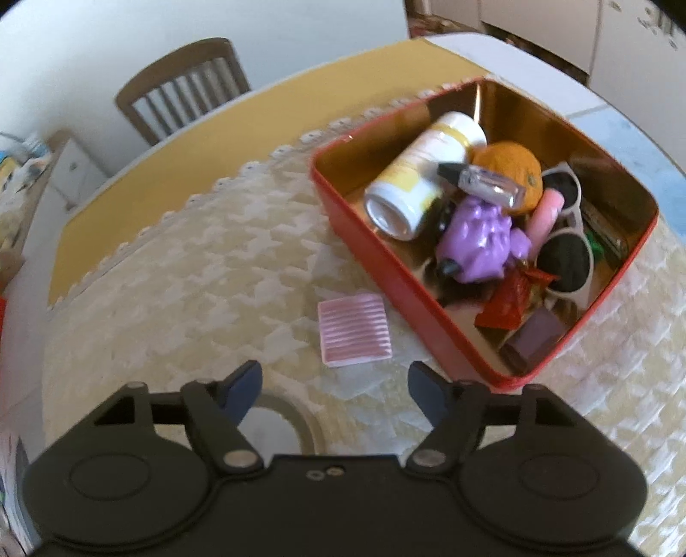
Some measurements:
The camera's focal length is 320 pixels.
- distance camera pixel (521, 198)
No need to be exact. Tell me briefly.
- In this image, the depth of pixel (521, 198) is roughly 15 cm.
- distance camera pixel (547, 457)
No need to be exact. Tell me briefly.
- In this image, the depth of pixel (547, 457) is roughly 5 cm.
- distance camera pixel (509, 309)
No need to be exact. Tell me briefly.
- In this image, the depth of pixel (509, 309) is roughly 16 cm.
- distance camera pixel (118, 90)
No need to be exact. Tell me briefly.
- In this image, the depth of pixel (118, 90) is roughly 70 cm.
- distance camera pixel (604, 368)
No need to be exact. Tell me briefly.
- In this image, the depth of pixel (604, 368) is roughly 15 cm.
